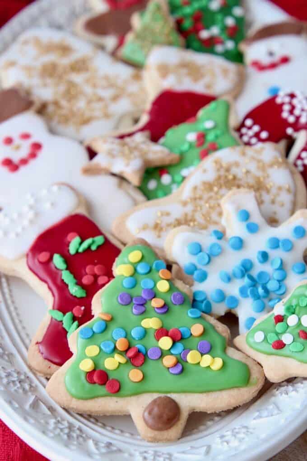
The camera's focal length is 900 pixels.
What's the grasp width for the decorated sugar cookie @ (x=151, y=354)?
0.070m.
Find the depth of the green icing @ (x=150, y=366).
0.350m.
